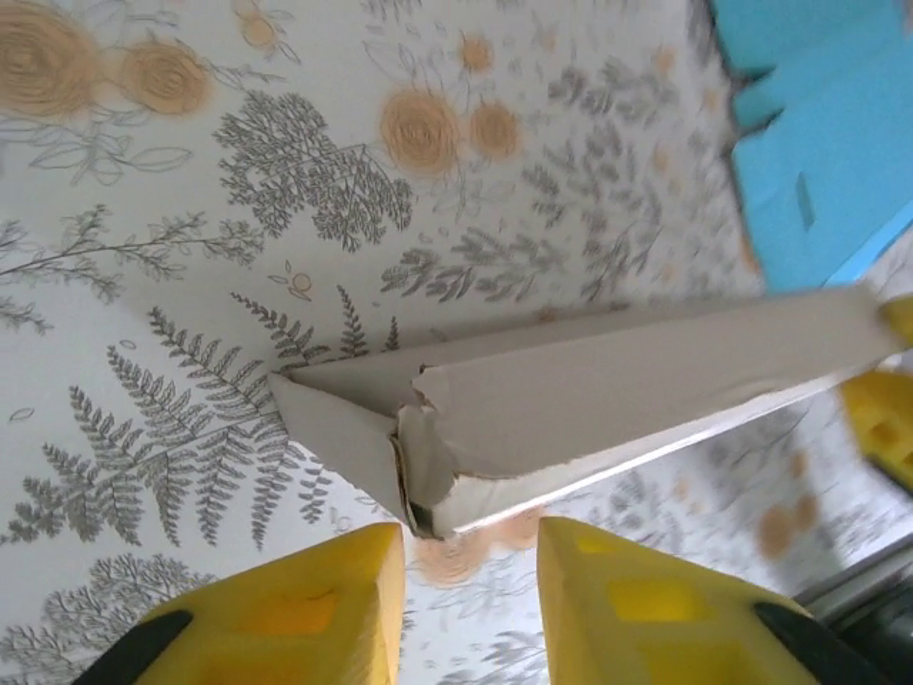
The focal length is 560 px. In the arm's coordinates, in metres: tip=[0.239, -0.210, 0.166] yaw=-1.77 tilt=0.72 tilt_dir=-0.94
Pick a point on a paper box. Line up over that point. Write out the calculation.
Paper box: pixel (464, 434)
Spot straight below the gripper: (423, 521)
Error right in the picture ≈ 0.006 m
Error up in the picture ≈ 0.017 m
Picture right, in the arm's axes = (cos(yaw), sin(yaw)) = (cos(-1.77), sin(-1.77)) = (-0.198, -0.980)
Picture up, in the arm's axes = (-sin(yaw), cos(yaw)) = (0.980, -0.198)
Move = error right × picture right + error up × picture up = 0.006 × (-0.198, -0.980) + 0.017 × (0.980, -0.198) = (0.015, -0.009) m
Target = tip + move = (0.239, -0.210) + (0.015, -0.009) = (0.254, -0.219) m
Distance to move = √(0.015² + (-0.009)²) = 0.017 m
Lined up to begin with (within 0.02 m)? 0.017 < 0.02, so yes
